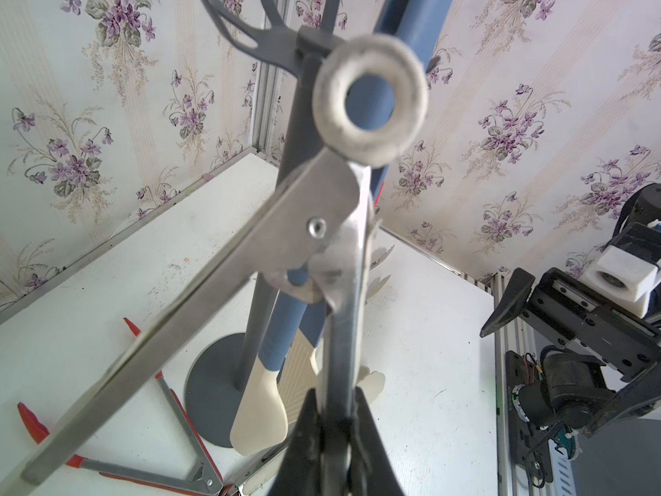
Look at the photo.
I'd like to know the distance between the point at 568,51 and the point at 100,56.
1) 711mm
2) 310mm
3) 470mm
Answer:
1
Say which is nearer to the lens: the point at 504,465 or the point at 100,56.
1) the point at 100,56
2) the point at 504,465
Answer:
1
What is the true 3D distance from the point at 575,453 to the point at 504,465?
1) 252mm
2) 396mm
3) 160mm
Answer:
3
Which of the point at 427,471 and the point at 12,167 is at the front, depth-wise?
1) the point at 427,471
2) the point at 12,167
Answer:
2
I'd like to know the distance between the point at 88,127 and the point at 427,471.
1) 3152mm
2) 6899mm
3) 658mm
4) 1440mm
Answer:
3
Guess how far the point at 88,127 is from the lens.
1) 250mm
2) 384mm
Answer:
2
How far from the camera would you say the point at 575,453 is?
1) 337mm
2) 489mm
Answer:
2
